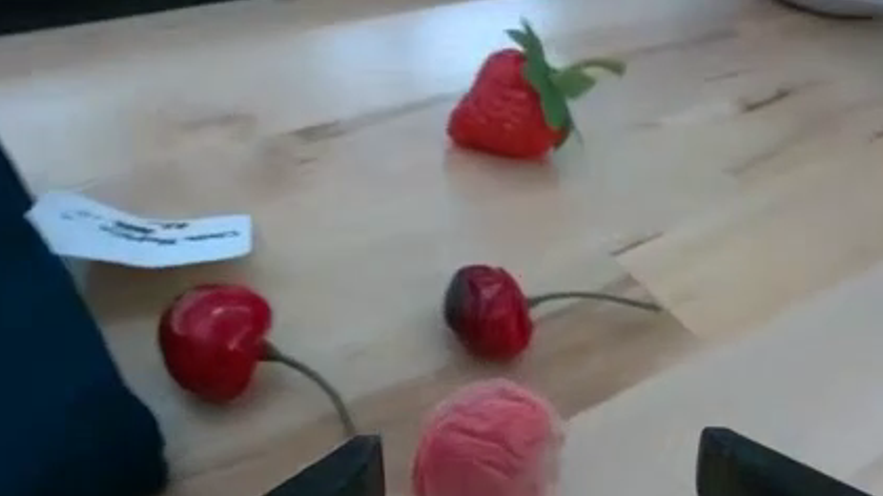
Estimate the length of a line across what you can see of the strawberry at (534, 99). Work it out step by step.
Real size ≈ 3.3 cm
Endpoints: (485, 61), (572, 130)
Apparent size = √((572 − 485)² + (130 − 61)²) = 111 px
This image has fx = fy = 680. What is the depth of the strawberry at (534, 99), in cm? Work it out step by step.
Depth = focal length × real size ÷ apparent size = 680 × 3.3 ÷ 111 = 20.2 cm
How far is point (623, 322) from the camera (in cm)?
17.6
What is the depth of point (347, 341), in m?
0.162
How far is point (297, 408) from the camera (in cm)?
14.9
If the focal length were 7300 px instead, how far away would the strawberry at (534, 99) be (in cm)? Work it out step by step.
Depth = focal length × real size ÷ apparent size = 7300 × 3.3 ÷ 111 = 217.0 cm
